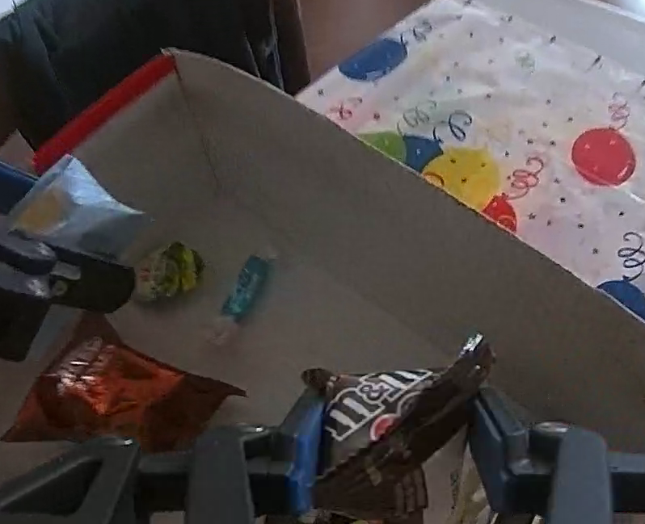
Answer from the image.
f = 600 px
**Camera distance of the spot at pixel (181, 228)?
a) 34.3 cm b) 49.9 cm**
a

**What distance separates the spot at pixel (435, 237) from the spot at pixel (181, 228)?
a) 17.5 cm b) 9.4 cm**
a

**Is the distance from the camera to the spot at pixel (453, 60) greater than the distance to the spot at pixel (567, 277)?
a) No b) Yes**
b

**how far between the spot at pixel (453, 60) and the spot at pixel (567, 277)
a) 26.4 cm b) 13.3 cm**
a

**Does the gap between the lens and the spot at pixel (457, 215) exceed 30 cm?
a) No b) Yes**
a

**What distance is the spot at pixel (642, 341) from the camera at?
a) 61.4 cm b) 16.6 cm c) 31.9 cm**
b

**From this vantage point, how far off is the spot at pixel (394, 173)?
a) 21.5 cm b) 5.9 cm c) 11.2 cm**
a

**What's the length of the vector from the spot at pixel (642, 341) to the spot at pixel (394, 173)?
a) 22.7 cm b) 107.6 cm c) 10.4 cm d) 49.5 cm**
c

